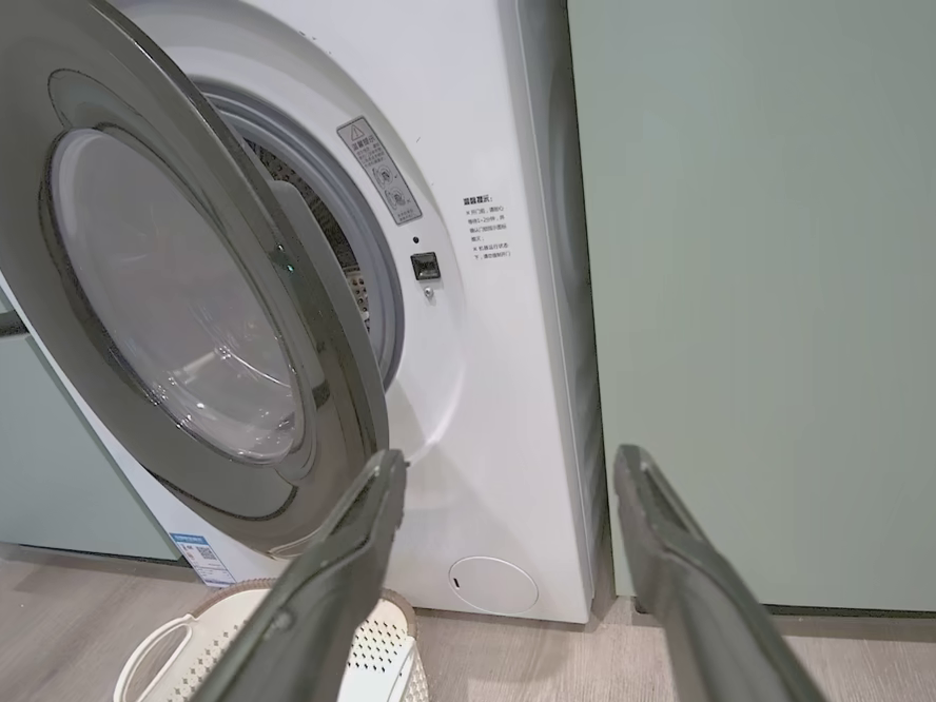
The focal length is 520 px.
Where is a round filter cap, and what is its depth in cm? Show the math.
Pixel: (493, 586)
Edge pixels: (448, 579), (539, 593)
Span in pixels = sqrt((539 - 448)**2 + (593 - 579)**2) = 92 px
Actual span ~ 11.0 cm
Distance = focal length * actual span / span in pixels = 520 * 11.0 / 92 = 62.2 cm
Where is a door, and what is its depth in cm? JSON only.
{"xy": [11, 212], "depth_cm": 43.6}
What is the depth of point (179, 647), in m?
0.553
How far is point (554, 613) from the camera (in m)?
0.616
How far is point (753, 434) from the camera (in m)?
0.436
